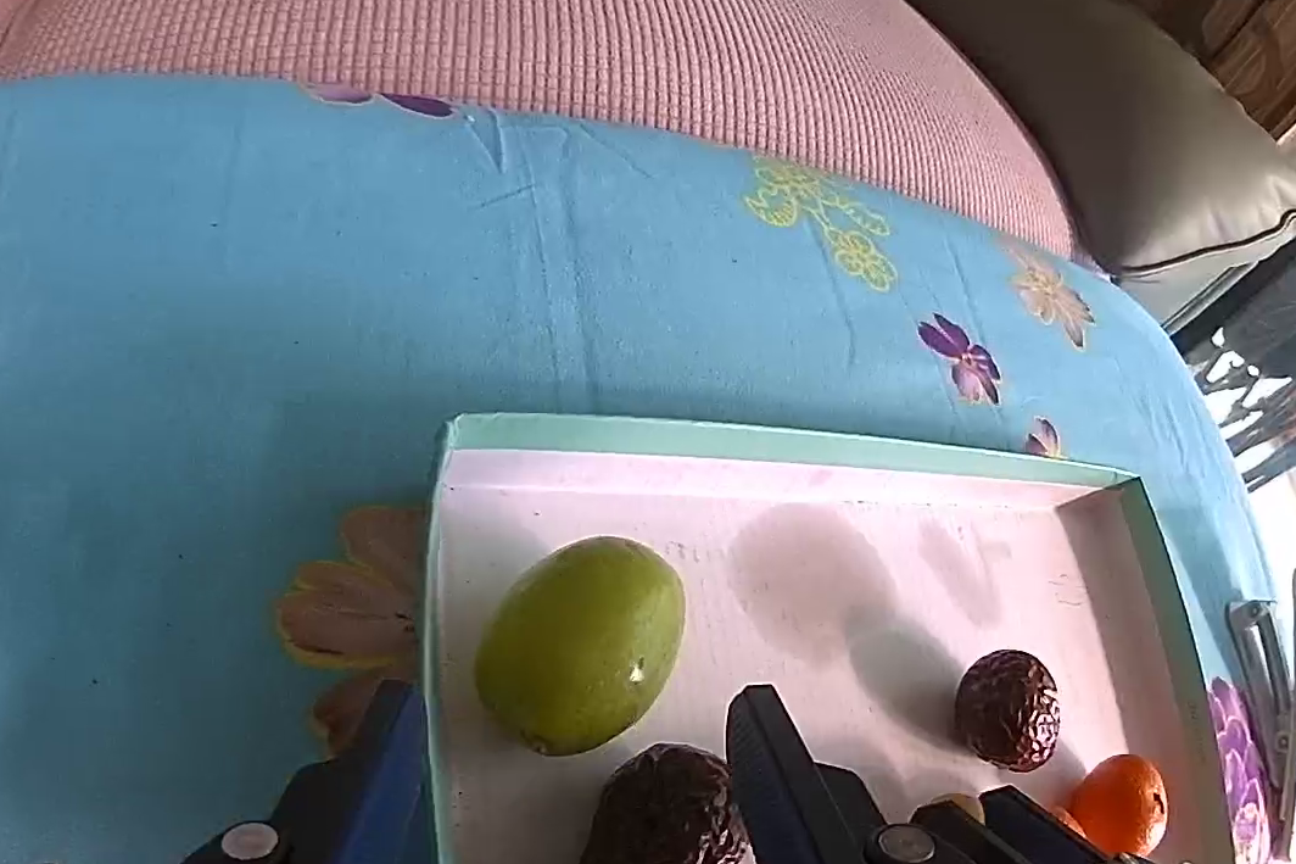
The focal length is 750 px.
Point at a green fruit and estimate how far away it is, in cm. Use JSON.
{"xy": [580, 646], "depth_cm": 14.1}
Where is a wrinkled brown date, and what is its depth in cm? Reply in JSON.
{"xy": [668, 834], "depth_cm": 14.0}
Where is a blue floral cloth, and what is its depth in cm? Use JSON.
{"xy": [11, 432], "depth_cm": 15.9}
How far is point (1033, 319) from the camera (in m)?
0.334
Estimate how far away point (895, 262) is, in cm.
30.7
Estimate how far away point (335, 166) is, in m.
0.230
